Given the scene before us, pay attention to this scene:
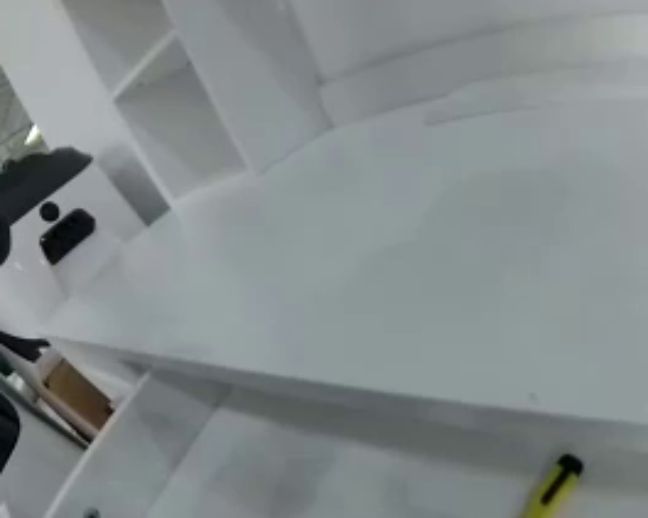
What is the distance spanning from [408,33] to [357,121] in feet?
0.593

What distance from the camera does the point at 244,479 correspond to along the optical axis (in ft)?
0.920

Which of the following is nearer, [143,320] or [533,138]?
[533,138]

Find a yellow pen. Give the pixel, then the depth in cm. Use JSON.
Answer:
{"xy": [551, 497], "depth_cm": 15.2}

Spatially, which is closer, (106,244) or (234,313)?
(234,313)

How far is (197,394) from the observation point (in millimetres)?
371

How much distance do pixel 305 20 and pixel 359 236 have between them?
627 millimetres

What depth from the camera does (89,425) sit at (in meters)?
0.750

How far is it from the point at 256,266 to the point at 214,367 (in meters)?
0.104

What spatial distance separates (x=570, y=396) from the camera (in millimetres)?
89

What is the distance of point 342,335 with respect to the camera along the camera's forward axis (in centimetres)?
17.0

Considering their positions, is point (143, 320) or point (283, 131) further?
point (283, 131)

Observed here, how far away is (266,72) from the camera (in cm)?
65.6

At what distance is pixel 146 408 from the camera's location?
13.03 inches

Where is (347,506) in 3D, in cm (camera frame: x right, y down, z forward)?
(0.8, 16.6, 21.6)

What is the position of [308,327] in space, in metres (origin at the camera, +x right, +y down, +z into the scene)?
(-0.009, 0.034, 0.189)

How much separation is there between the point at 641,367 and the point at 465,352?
63 mm

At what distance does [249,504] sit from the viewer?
0.845 feet
